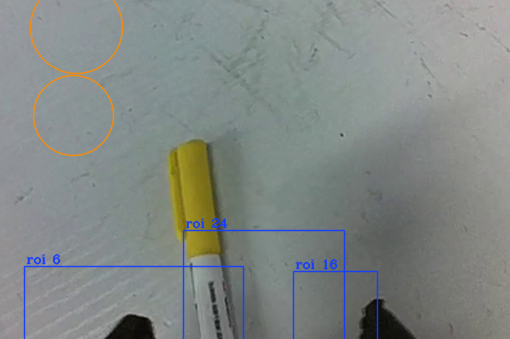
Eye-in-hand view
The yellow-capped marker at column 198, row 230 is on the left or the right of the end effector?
left

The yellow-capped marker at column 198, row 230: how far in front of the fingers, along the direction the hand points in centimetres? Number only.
5.2

